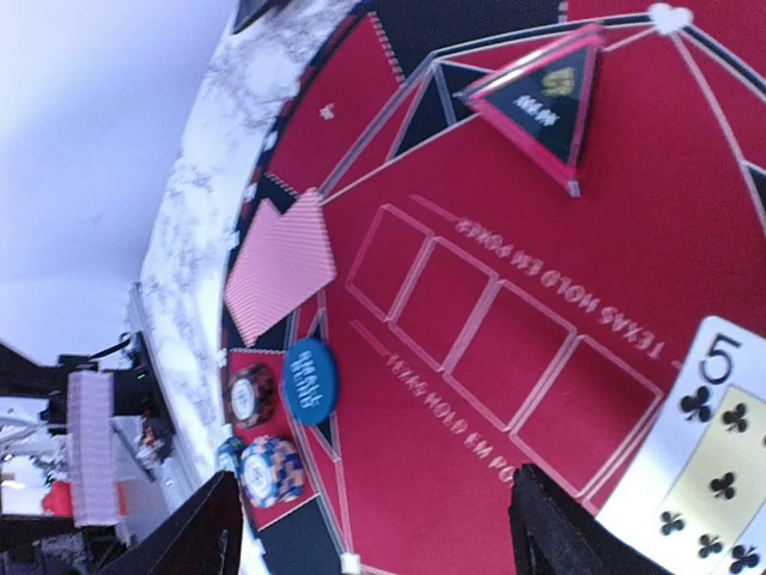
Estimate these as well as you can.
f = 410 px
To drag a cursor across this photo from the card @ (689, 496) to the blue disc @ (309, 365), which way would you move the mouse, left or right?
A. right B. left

B.

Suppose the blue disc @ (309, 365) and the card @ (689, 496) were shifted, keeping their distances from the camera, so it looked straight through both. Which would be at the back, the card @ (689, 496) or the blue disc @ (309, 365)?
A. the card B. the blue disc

B.

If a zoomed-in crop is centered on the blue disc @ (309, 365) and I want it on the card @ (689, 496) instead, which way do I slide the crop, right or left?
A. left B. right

B.

